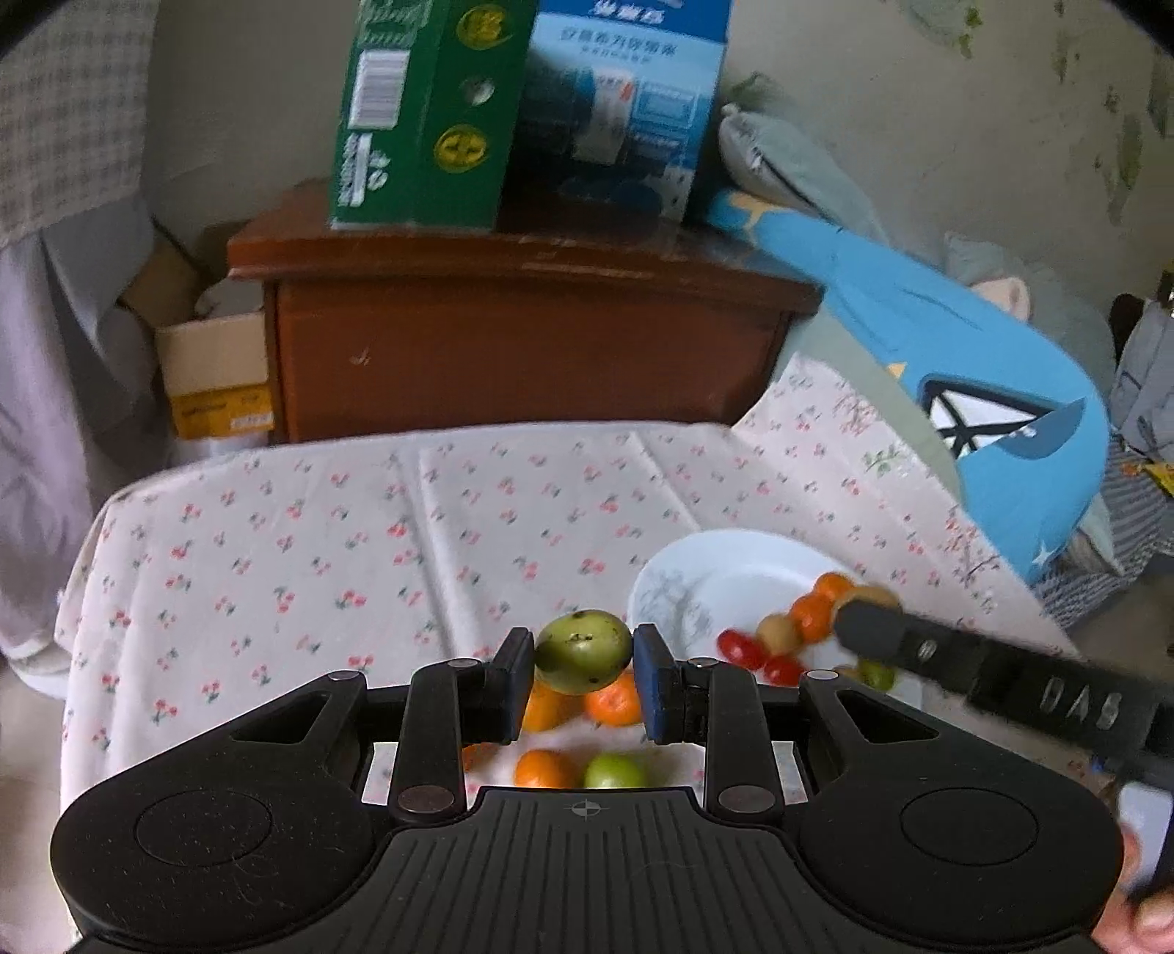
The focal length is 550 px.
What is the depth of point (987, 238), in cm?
91.4
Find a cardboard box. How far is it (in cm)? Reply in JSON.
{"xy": [434, 74], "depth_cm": 25.2}
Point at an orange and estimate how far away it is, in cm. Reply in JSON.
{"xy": [540, 770], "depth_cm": 21.9}
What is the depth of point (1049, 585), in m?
0.312
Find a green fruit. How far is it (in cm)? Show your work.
Pixel: (585, 650)
Opposite edges: (583, 610), (583, 694)
Size in pixels = 694 − 610 = 84 px
Real size ≈ 2.3 cm
Depth = focal length × real size / size in pixels = 550 × 2.3 / 84 = 15.1 cm
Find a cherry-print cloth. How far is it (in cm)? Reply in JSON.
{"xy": [226, 581], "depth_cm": 28.2}
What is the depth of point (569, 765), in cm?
22.7
